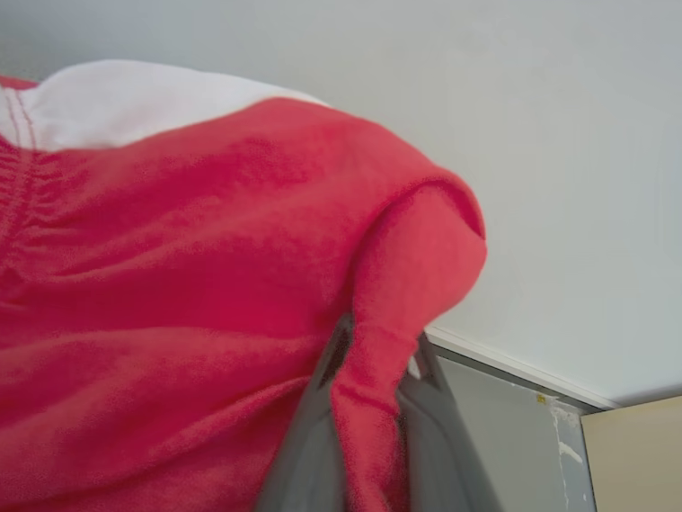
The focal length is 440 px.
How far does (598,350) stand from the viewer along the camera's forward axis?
1.867ft

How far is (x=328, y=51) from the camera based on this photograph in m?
0.349

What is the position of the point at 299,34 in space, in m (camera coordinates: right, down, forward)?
(-0.028, -0.158, 0.345)

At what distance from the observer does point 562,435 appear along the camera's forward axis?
24.13 inches

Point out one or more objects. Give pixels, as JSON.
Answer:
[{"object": "garment", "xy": [87, 312]}]

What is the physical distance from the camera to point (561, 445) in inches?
23.62

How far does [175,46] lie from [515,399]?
0.559 m

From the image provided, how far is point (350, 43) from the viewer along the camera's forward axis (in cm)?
34.2

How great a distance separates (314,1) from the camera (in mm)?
327

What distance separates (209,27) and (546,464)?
0.633 metres

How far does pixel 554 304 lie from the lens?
0.510m

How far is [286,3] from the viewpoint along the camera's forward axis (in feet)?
1.084

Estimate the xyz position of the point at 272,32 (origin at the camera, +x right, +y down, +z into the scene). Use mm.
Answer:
(-48, -159, 347)

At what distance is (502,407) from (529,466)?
8.9cm
